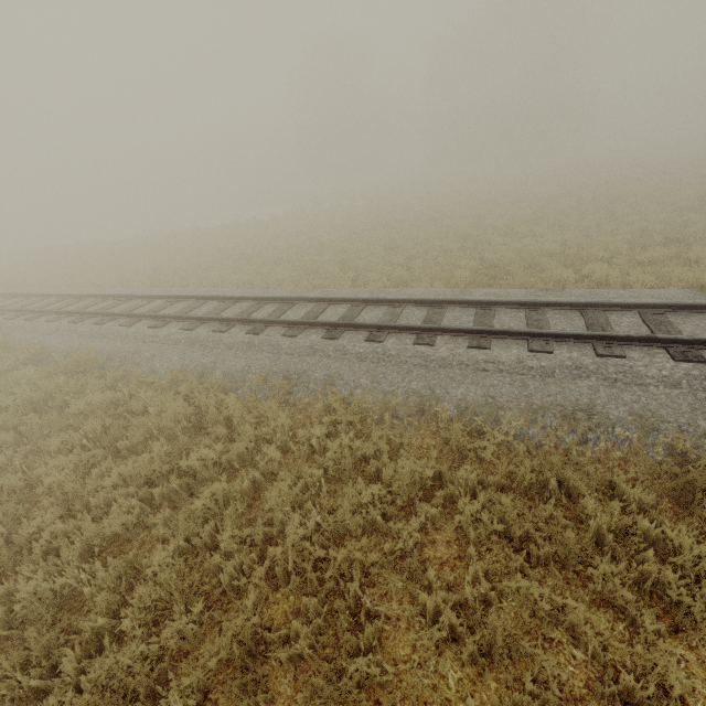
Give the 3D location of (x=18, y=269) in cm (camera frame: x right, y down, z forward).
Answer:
(-2267, -564, 2391)

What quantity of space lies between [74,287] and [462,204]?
2328 cm

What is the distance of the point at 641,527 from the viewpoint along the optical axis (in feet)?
13.1

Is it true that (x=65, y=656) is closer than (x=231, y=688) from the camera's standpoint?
No

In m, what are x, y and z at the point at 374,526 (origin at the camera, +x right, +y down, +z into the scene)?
(0.28, 2.28, 4.63)

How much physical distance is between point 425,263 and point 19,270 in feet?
90.5

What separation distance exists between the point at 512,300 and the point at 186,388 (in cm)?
755

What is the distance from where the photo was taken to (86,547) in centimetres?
473

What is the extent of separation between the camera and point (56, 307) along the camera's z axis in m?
13.3

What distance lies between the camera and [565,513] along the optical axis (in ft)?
14.8

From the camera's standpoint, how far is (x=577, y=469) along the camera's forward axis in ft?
16.2

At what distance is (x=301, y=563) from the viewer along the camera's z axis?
13.0ft

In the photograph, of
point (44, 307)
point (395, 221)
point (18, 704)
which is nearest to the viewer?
point (18, 704)

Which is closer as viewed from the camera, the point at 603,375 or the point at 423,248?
the point at 603,375

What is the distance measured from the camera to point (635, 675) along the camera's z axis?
304 centimetres

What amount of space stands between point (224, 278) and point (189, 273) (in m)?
2.38

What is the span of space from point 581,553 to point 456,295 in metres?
7.23

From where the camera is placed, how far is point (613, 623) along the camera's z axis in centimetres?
346

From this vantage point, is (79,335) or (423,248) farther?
(423,248)

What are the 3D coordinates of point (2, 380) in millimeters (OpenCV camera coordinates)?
(-9123, 704, 9195)

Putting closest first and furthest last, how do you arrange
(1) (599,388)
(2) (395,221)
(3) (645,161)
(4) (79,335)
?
(1) (599,388)
(4) (79,335)
(2) (395,221)
(3) (645,161)
